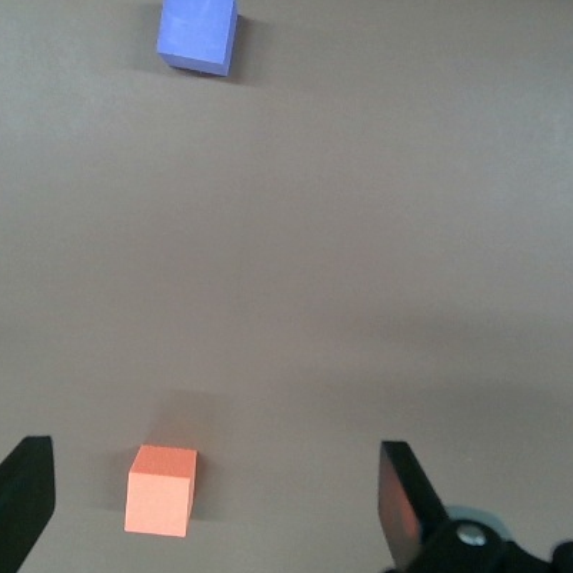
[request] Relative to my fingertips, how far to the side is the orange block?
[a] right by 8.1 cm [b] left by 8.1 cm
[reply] [b]
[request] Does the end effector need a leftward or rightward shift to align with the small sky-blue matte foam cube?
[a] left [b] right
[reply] [a]
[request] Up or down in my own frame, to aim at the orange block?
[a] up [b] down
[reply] [b]
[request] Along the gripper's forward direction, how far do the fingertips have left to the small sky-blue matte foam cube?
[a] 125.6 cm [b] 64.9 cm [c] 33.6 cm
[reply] [c]
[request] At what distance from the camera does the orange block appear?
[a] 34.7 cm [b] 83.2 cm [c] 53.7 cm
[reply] [c]
